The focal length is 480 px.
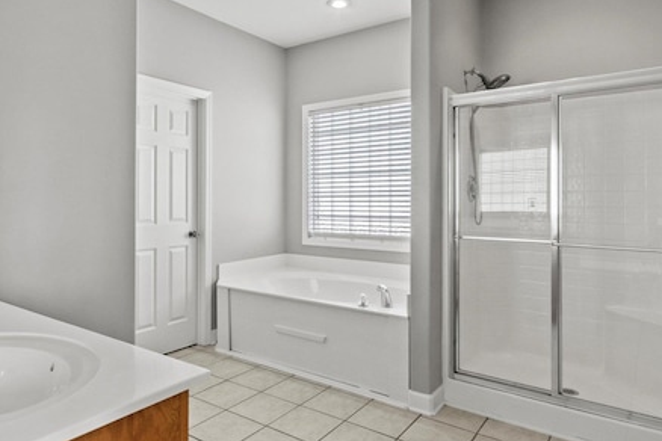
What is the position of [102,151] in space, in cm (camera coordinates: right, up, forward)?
(-119, 36, 236)

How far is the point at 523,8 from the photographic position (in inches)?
132

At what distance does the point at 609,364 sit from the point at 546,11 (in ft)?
7.37

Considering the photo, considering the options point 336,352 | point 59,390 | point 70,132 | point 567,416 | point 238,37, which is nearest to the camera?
point 59,390

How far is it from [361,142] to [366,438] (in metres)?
2.43

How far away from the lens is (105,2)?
2.32 meters

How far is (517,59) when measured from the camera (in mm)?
3399

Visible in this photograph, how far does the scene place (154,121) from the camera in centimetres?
345

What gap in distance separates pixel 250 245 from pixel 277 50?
1872 mm

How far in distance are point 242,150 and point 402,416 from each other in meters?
2.43

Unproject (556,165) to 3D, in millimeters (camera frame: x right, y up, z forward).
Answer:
(1211, 306, 2684)

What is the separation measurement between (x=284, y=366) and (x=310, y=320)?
415 millimetres

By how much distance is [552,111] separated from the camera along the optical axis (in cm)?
267

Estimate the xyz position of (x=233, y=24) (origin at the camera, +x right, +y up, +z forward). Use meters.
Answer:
(-0.83, 1.66, 3.88)

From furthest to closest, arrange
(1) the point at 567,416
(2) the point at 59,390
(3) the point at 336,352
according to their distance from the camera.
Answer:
(3) the point at 336,352 → (1) the point at 567,416 → (2) the point at 59,390

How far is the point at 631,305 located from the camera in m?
2.55

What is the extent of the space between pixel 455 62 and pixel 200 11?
200 cm

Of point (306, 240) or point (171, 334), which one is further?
point (306, 240)

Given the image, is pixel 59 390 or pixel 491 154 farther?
pixel 491 154

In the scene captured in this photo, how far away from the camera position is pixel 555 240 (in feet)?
8.91

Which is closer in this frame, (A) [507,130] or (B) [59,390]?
(B) [59,390]

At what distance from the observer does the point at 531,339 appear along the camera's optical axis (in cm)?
281

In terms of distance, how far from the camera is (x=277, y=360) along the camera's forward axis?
3.45m
